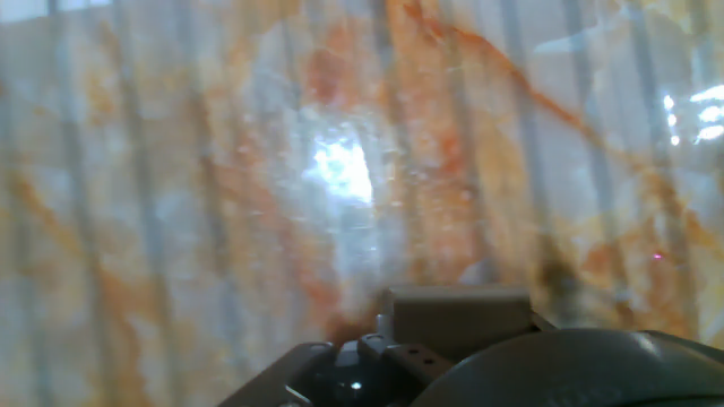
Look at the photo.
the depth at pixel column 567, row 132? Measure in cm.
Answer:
36.4 centimetres
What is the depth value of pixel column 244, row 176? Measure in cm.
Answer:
36.0 centimetres
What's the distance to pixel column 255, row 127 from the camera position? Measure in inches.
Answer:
14.2 inches
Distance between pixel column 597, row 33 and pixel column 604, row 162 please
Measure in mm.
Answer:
92 millimetres
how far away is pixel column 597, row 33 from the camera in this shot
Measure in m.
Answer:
0.366 metres
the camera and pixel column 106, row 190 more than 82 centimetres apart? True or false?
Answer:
False
